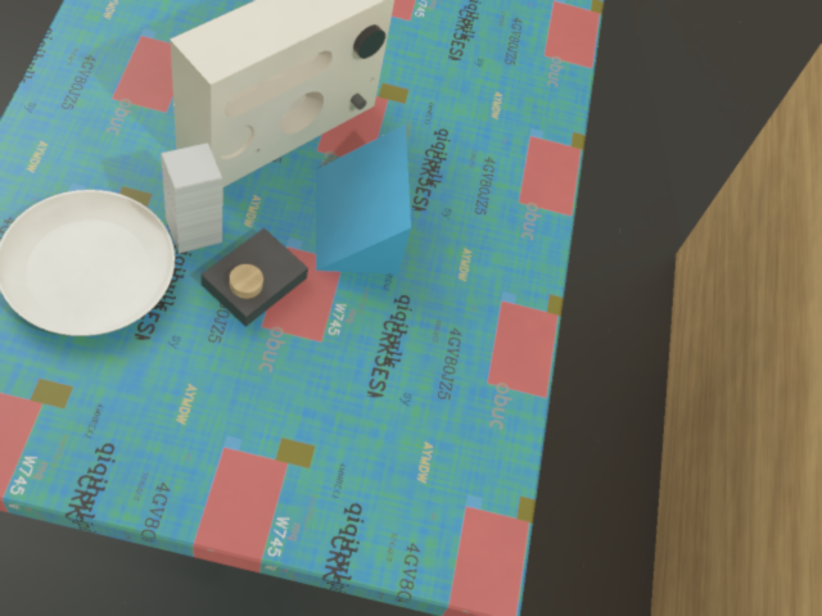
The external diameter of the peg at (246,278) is 1.1 inches.
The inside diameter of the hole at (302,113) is 1.9 inches.
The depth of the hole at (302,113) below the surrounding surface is 0.8 inches.
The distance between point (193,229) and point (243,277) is 2.4 inches.
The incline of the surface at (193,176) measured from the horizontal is 1 deg.
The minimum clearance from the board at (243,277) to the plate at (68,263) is 0.9 inches.
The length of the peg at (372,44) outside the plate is 0.3 inches.
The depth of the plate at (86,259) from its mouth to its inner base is 0.6 inches.
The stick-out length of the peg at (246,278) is 0.4 inches.
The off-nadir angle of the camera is 31 deg.
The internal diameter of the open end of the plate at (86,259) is 5.5 inches.
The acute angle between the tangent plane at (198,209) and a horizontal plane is 90 deg.
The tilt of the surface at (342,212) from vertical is 45 deg.
